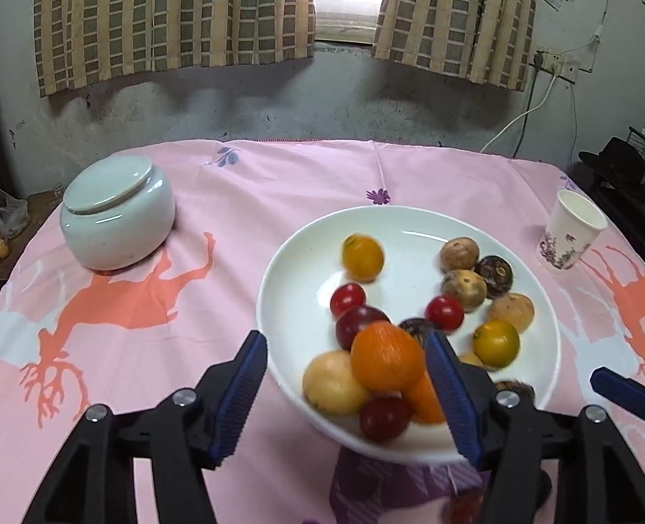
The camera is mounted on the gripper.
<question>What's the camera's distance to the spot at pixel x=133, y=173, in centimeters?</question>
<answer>26.9 centimeters</answer>
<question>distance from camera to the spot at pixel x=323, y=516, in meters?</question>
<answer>0.151 meters</answer>
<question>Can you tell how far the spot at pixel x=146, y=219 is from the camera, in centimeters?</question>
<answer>27.8 centimeters</answer>
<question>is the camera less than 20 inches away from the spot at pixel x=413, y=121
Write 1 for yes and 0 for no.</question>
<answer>0</answer>
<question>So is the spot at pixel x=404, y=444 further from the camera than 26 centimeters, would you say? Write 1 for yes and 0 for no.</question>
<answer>0</answer>
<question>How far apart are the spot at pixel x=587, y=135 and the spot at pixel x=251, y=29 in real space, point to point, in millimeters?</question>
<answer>1250 millimeters</answer>
